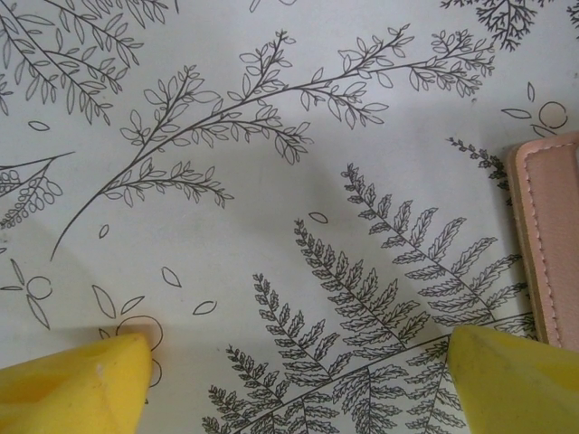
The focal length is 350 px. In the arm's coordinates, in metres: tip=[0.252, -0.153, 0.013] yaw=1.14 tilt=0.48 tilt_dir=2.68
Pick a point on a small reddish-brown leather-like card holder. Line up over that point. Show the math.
Small reddish-brown leather-like card holder: at (544, 172)
Where the gripper would land: (299, 345)
Offset right in the image ≈ 0.064 m
Offset up in the image ≈ 0.045 m
Image right, in the arm's axes = (cos(yaw), sin(yaw)) = (cos(1.14), sin(1.14)) = (0.418, 0.909)
Image up, in the arm's axes = (-sin(yaw), cos(yaw)) = (-0.909, 0.418)
Move = offset right × image right + offset up × image up = 0.064 × (0.418, 0.909) + 0.045 × (-0.909, 0.418) = (-0.014, 0.077) m
Target = tip + move = (0.252, -0.153) + (-0.014, 0.077) = (0.238, -0.076) m
Length of the move = √((-0.014)² + 0.077²) = 0.078 m
Lined up already (within 0.02 m)? 0.078 ≥ 0.02, so no
